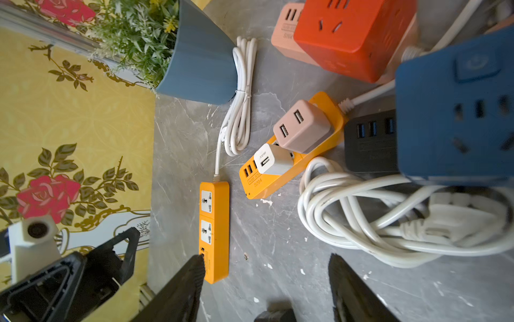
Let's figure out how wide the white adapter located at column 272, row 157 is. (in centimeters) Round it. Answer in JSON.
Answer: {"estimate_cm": 3}
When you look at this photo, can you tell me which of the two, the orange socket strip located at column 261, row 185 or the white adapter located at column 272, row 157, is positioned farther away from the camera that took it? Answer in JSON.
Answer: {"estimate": "orange socket strip"}
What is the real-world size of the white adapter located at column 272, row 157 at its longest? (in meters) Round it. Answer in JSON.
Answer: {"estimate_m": 0.05}
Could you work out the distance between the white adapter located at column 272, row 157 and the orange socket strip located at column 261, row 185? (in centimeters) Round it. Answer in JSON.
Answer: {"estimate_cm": 6}
